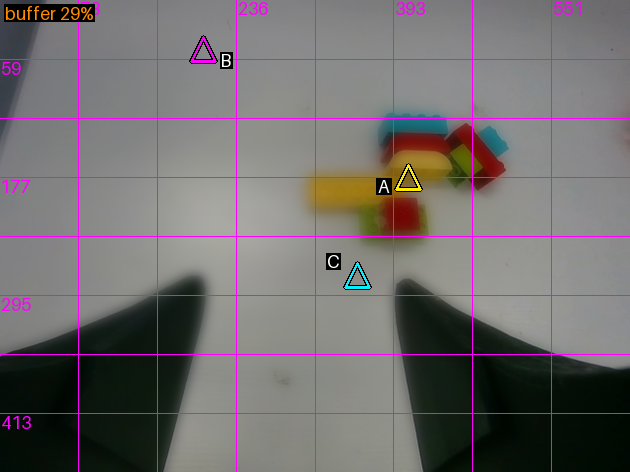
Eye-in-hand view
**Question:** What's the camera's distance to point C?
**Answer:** About 368 millimetres

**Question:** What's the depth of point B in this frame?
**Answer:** About 409 millimetres

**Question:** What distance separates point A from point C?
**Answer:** About 113 millimetres

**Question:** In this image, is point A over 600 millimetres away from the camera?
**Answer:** No

